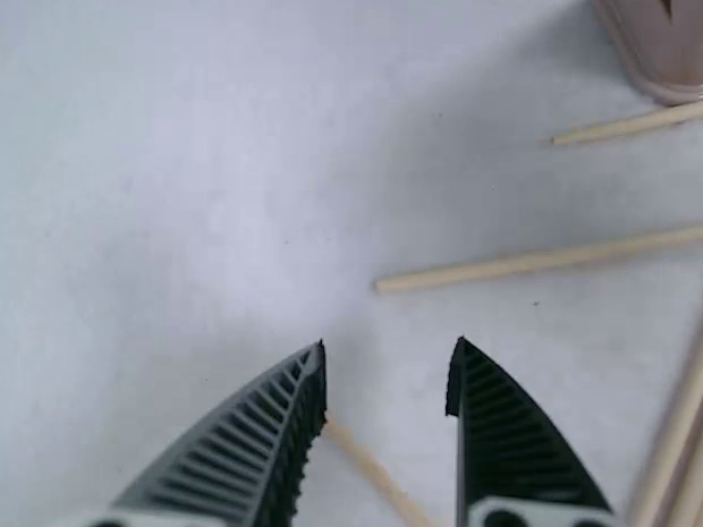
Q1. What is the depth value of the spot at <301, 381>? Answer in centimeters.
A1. 11.1 cm

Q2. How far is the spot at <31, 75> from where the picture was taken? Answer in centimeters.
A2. 22.2 cm

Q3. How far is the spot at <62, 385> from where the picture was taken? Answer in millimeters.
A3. 183 mm

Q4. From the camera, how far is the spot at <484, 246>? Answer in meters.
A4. 0.170 m

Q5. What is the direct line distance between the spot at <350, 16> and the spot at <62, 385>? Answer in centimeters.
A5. 17.4 cm

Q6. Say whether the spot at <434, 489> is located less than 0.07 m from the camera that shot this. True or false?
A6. false

